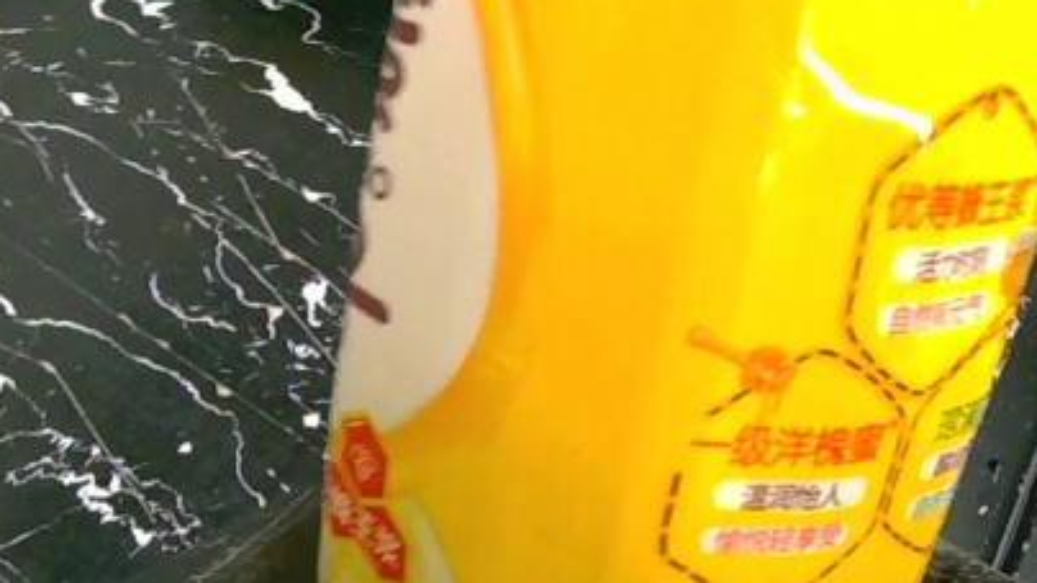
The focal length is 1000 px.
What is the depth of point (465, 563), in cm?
8.5
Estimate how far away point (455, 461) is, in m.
0.08
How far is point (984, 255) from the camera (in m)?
0.08
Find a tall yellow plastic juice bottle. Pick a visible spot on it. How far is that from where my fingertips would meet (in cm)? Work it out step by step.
Where the fingertips would meet: at (578, 519), depth ≈ 14.9 cm
Tall yellow plastic juice bottle: at (737, 39), depth ≈ 6.4 cm
Ahead = object depth − fingertip depth = 6.4 − 14.9 = -8.5 cm
Right of the fingertips ≈ 1.1 cm
Down from the fingertips ≈ -4.2 cm
Distance = √(ahead² + right² + down²) = √((-8.5)² + 1.1² + (-4.2)²) = 9.5 cm
